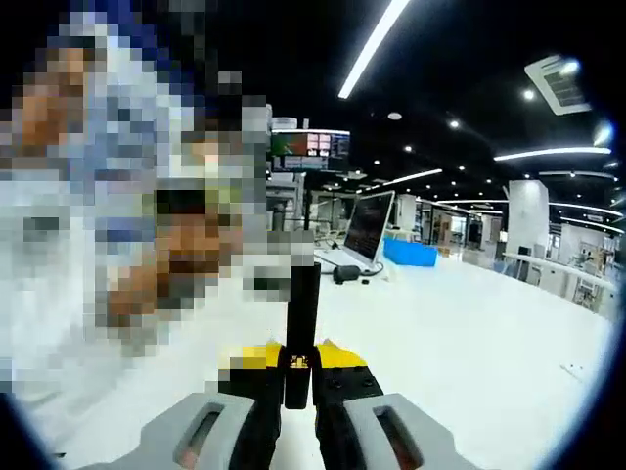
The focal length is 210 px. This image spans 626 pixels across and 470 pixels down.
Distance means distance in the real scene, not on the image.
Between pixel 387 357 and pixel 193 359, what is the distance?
24.3 cm

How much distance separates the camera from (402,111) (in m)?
2.494

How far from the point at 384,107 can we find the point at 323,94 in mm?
992

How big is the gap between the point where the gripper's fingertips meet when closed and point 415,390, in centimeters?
15.3

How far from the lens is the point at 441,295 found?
444 mm

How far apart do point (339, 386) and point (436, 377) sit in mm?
211

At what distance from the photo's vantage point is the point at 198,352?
0.208 m

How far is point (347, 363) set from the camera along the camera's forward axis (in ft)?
0.253

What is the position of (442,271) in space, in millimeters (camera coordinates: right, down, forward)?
(578, 105, 709)

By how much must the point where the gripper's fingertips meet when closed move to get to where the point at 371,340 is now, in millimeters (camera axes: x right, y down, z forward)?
(89, 83, 142)

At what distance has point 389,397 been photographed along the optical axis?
0.052 metres

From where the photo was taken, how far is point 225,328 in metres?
0.277

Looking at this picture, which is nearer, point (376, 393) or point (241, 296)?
point (376, 393)

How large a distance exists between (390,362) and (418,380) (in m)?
0.047

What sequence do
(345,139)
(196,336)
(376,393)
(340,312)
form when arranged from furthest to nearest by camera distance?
(345,139) → (340,312) → (196,336) → (376,393)

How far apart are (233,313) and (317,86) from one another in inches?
123.82

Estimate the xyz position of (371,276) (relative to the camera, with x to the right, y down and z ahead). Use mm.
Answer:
(210, 93, 605)

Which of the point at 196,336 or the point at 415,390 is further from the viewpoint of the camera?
the point at 196,336

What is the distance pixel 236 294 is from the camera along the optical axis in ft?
1.349

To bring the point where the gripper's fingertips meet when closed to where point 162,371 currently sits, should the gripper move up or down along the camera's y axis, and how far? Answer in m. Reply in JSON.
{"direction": "down", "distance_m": 0.083}

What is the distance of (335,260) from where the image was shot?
76.6 centimetres

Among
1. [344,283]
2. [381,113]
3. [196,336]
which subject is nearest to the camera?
[196,336]

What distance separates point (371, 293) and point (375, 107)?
3.294 meters

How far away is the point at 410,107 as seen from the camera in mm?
2331

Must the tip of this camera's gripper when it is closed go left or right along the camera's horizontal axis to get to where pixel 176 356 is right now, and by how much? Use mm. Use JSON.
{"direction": "left", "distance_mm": 164}

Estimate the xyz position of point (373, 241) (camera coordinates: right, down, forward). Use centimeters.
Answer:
(22.1, -1.5, 62.3)
